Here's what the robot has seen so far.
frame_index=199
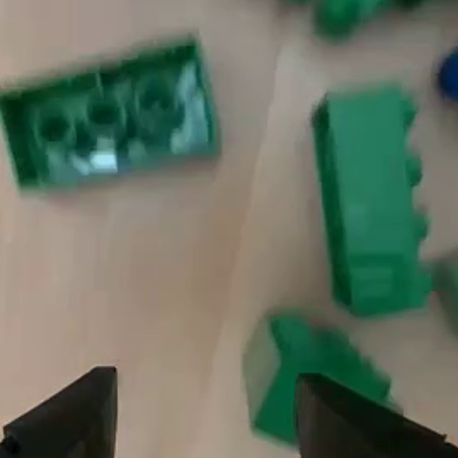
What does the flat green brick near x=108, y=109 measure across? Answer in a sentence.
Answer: I'd estimate 33mm.
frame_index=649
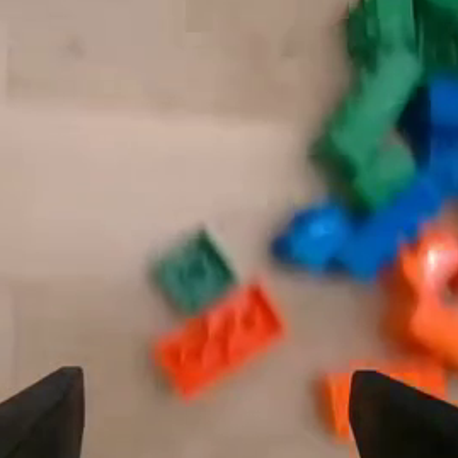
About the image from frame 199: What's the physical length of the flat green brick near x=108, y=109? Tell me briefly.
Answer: close to 64mm
